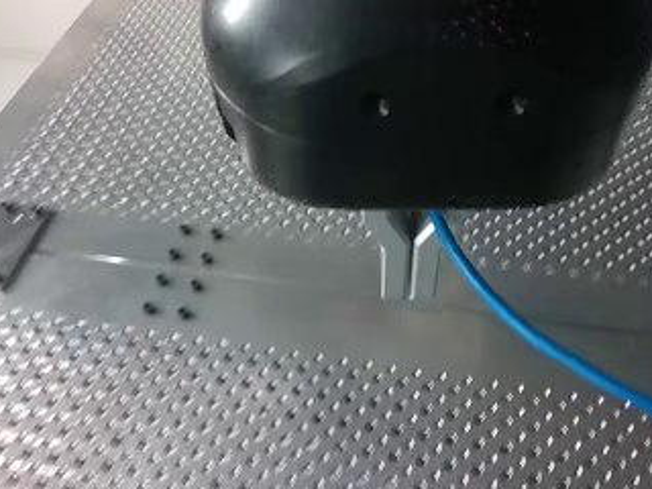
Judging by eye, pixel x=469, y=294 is 530 mm from the camera.
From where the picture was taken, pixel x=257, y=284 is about 543 mm away.
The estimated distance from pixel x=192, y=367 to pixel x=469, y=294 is 239 mm.
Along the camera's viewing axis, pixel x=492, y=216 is 587 mm out.
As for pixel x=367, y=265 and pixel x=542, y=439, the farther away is pixel x=367, y=265.
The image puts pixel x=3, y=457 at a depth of 451 mm.
